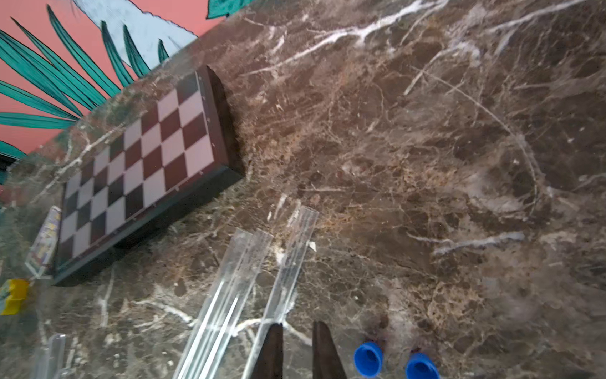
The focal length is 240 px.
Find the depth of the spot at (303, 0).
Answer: 290 millimetres
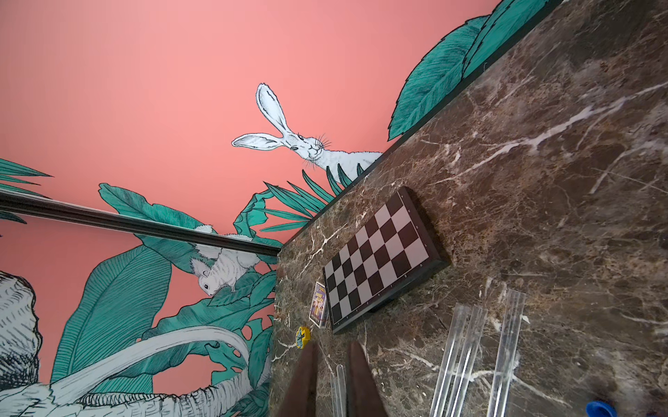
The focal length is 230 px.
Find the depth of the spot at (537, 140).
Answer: 281 millimetres
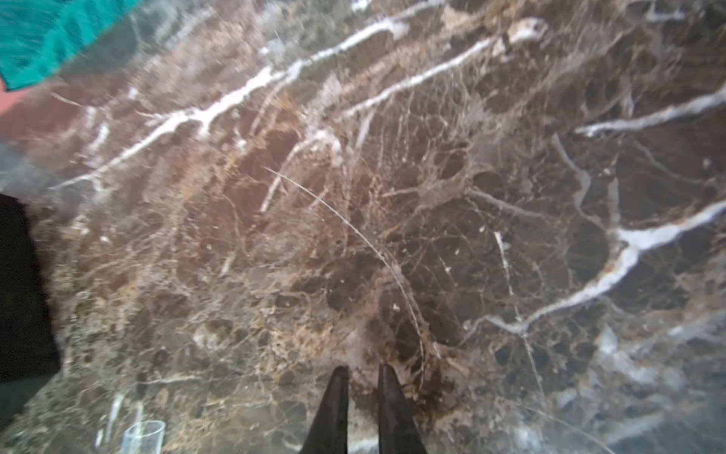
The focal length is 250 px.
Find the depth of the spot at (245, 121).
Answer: 160 millimetres
